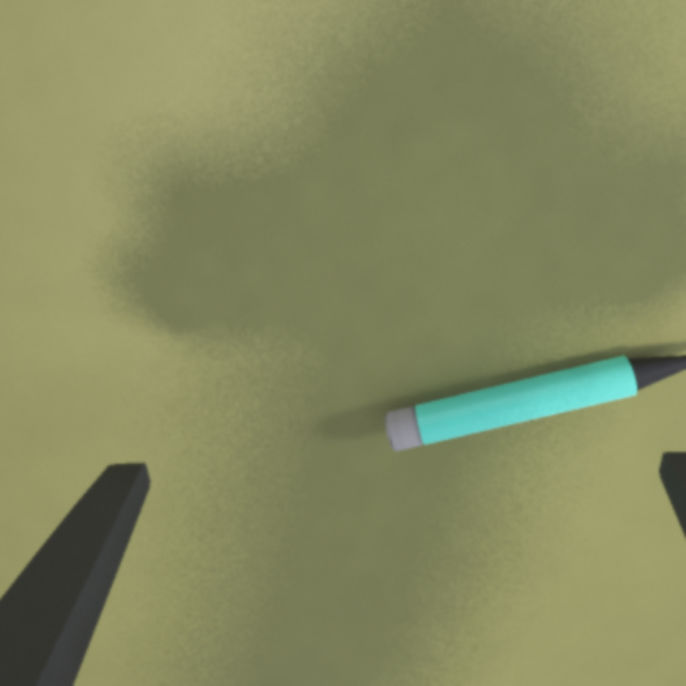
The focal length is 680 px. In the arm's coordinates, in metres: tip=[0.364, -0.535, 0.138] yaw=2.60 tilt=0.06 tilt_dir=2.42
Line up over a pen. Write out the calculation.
Pen: pixel (530, 398)
Going straight down, the gripper lands at: (393, 339)
Offset right in the image ≈ 0.036 m
Offset up in the image ≈ -0.015 m
Image right, in the arm's axes = (cos(yaw), sin(yaw)) = (cos(2.60), sin(2.60)) = (-0.857, 0.516)
Image up, in the arm's axes = (-sin(yaw), cos(yaw)) = (-0.516, -0.857)
Move = offset right · image right + offset up · image up = 0.036 · (-0.857, 0.516) + (-0.015) · (-0.516, -0.857) = (-0.023, 0.031) m
Target = tip + move = (0.364, -0.535) + (-0.023, 0.031) = (0.341, -0.504) m
Distance to move = √((-0.023)² + 0.031²) = 0.039 m
Lined up to begin with (within 0.02 m)? 0.039 ≥ 0.02, so no
